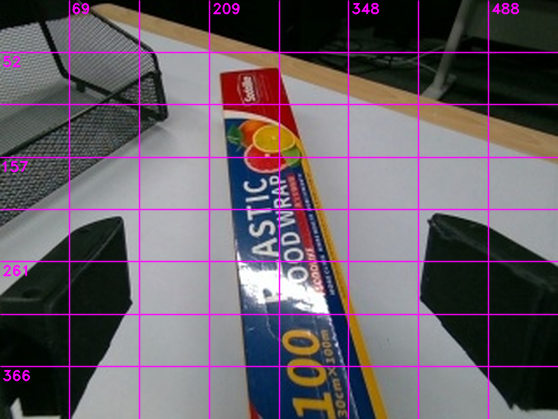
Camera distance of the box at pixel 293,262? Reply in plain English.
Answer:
The distance from the camera to the box at pixel 293,262 is 7.4 in.
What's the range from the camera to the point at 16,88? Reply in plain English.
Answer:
The camera sees the point at 16,88 at a depth of 16.1 in.
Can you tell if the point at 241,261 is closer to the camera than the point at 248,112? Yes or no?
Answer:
yes
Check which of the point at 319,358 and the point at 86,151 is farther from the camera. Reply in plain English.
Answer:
Of the point at 319,358 and the point at 86,151, the more remote from the camera is the point at 86,151.
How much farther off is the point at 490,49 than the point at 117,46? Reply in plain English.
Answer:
Relative to the point at 117,46, the point at 490,49 is further back by 60.4 in.
